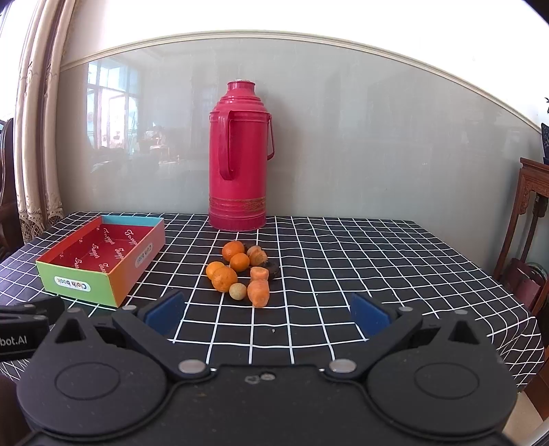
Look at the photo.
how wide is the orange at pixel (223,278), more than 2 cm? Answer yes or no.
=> Yes
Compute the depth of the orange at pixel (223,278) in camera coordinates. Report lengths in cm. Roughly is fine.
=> Approximately 35 cm
